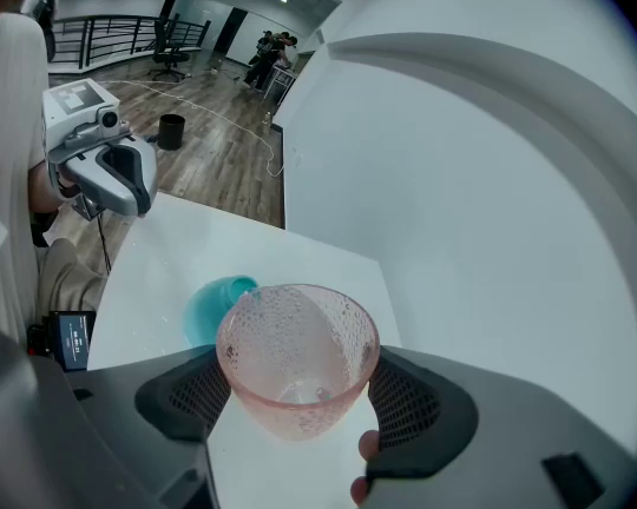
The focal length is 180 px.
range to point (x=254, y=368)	9 centimetres
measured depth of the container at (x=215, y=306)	12 centimetres
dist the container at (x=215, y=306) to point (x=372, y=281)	43 centimetres
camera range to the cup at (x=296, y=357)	10 centimetres
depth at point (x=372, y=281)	48 centimetres
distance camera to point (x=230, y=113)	210 centimetres
